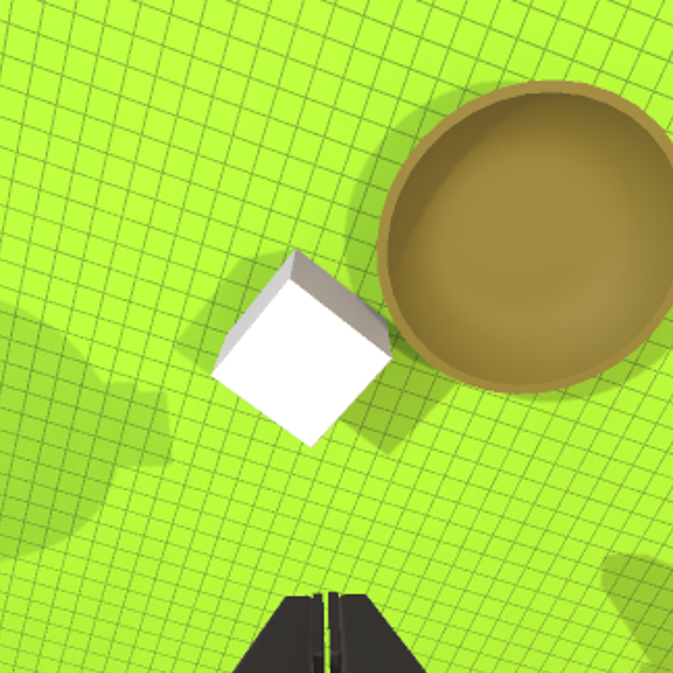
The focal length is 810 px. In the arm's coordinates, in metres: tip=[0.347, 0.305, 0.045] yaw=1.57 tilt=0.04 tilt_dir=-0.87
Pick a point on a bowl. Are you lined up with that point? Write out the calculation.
Bowl: pixel (536, 237)
Going straight down, the gripper lands at: (332, 388)
Gap right in the image ≈ 0.061 m
Gap up in the image ≈ 0.034 m
Image right, in the arm's axes = (cos(yaw), sin(yaw)) = (cos(1.57), sin(1.57)) = (0.001, 1.000)
Image up, in the arm's axes = (-sin(yaw), cos(yaw)) = (-1.000, 0.001)
Move = gap right · image right + gap up · image up = 0.061 · (0.001, 1.000) + 0.034 · (-1.000, 0.001) = (-0.034, 0.061) m
New position = tip + move = (0.347, 0.305) + (-0.034, 0.061) = (0.313, 0.366) m
Length of the move = √((-0.034)² + 0.061²) = 0.070 m
Lined up (within 0.02 m)? 0.070 ≥ 0.02, so no
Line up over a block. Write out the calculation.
Block: pixel (304, 350)
Going straight down, the gripper lands at: (332, 388)
Gap right in the image ≈ -0.007 m
Gap up in the image ≈ 0.012 m
Image right, in the arm's axes = (cos(yaw), sin(yaw)) = (cos(1.57), sin(1.57)) = (0.001, 1.000)
Image up, in the arm's axes = (-sin(yaw), cos(yaw)) = (-1.000, 0.001)
Move = gap right · image right + gap up · image up = -0.007 · (0.001, 1.000) + 0.012 · (-1.000, 0.001) = (-0.012, -0.007) m
New position = tip + move = (0.347, 0.305) + (-0.012, -0.007) = (0.335, 0.298) m
Length of the move = √((-0.012)² + (-0.007)²) = 0.014 m
Already lined up (within 0.02 m)? 0.014 < 0.02, so yes
